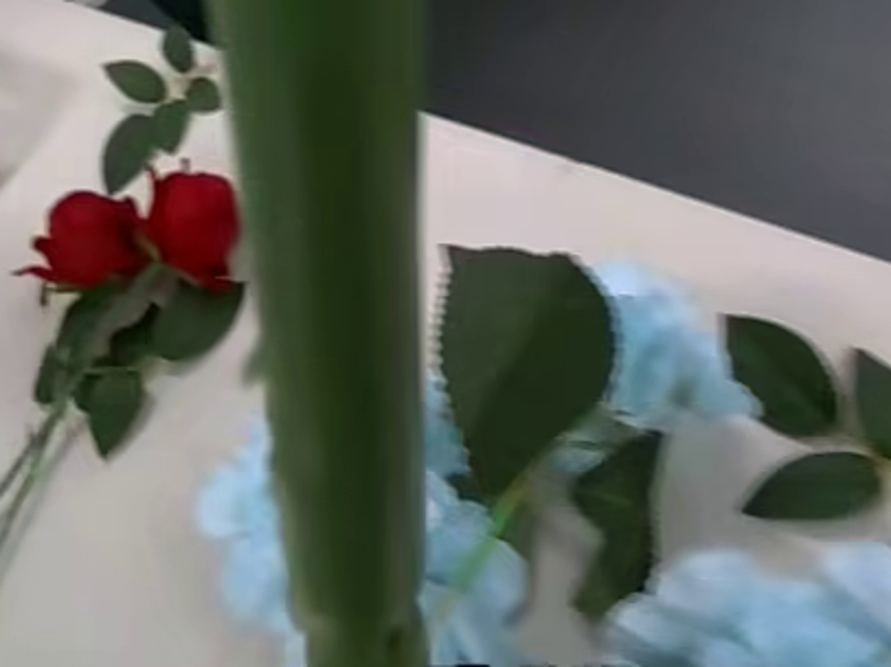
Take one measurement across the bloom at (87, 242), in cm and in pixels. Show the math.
Physical size ≈ 6.2 cm
Opposite edges: (77, 288), (98, 194)
Apparent size = √((98 − 77)² + (288 − 194)²) = 96 px
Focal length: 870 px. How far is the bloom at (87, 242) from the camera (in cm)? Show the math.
Depth = focal length × physical size / apparent size = 870 × 6.2 / 96 = 56.2 cm
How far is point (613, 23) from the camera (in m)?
1.554
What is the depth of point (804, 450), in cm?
38.5
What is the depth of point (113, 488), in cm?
52.6
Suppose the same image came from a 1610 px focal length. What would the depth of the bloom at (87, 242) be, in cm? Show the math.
Depth = focal length × physical size / apparent size = 1610 × 6.2 / 96 = 104.0 cm
